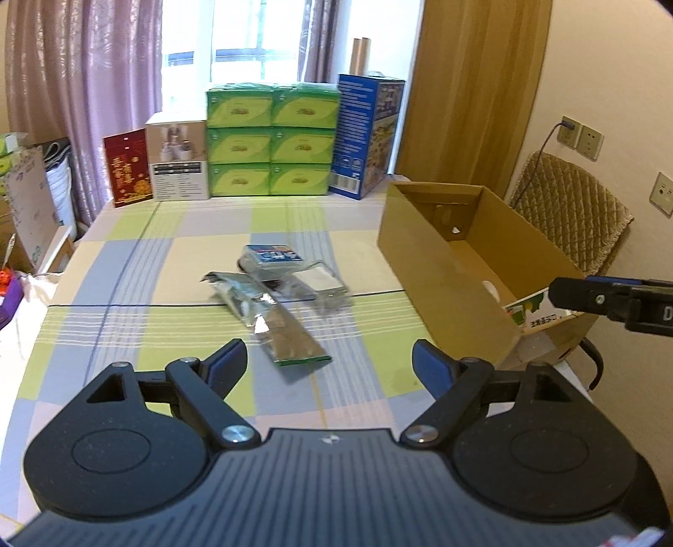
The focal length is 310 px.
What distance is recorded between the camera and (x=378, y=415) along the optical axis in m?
0.313

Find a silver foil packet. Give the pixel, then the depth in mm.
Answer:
(268,317), 341 mm

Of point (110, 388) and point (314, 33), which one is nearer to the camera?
point (110, 388)

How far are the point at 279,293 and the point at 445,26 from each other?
780 millimetres

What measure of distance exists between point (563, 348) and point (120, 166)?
2.763 feet

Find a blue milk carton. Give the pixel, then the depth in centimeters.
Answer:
[366,134], 61.1 centimeters

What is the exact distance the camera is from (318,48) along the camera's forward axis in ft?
3.966

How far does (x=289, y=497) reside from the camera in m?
0.043

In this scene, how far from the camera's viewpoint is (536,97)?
0.786 meters

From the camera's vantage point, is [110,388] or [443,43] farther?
[443,43]

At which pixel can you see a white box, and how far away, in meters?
(179, 157), 0.563 meters

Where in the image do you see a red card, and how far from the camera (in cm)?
(127, 165), 53.2 cm

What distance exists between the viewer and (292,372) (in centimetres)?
34.9

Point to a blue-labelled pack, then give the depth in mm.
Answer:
[271, 257], 432 mm

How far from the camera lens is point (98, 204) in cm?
133.5

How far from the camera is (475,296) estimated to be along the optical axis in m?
0.313

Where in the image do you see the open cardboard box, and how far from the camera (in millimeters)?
[445,269], 366 millimeters

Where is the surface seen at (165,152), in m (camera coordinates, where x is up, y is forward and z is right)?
(0.237, 0.545, -0.337)

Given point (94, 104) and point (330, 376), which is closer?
point (330, 376)

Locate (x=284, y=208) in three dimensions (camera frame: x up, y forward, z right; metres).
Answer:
(0.126, 0.643, -0.097)

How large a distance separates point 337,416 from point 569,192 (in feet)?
2.883

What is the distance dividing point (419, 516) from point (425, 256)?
0.393 m

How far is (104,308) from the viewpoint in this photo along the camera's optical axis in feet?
1.221
